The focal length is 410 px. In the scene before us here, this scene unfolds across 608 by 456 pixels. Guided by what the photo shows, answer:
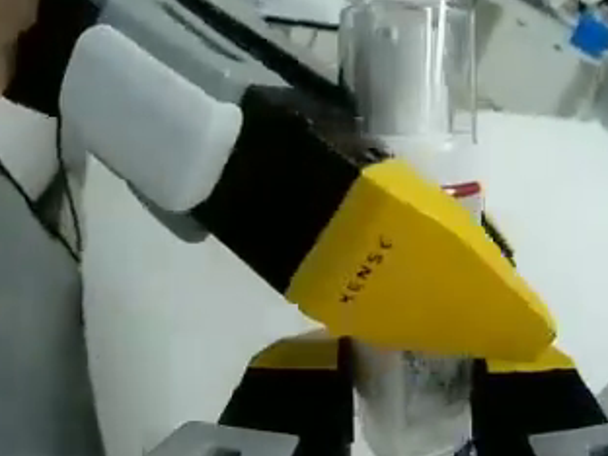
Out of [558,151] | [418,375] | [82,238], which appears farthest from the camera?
[558,151]

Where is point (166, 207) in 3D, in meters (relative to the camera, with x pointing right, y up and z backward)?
(-0.023, 0.003, -0.067)

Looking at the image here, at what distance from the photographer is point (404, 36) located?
0.07 meters

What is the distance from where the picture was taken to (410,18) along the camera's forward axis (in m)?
0.07

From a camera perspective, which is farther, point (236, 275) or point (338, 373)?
point (236, 275)

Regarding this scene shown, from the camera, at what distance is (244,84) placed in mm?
62

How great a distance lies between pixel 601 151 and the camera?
753mm

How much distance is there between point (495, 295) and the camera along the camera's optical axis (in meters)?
0.06

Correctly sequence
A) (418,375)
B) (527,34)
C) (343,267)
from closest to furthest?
(343,267)
(418,375)
(527,34)

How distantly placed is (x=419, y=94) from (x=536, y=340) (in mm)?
53

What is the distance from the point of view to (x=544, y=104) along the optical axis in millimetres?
2200

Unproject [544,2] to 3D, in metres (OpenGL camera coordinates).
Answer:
(2.367, 2.266, -3.208)

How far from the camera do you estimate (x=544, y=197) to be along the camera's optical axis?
53.2 centimetres

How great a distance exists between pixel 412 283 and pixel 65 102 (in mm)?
67

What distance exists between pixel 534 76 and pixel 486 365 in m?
2.77

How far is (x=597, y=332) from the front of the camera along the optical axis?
1.168 ft

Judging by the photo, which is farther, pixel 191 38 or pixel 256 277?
pixel 256 277

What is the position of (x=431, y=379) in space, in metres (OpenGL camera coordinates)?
(0.027, -0.036, -0.088)

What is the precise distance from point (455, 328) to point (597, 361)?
0.39 m

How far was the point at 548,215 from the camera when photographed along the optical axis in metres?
0.50

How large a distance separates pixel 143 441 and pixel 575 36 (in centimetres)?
297.7

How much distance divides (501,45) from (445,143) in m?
3.05

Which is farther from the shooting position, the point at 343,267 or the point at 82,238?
the point at 82,238
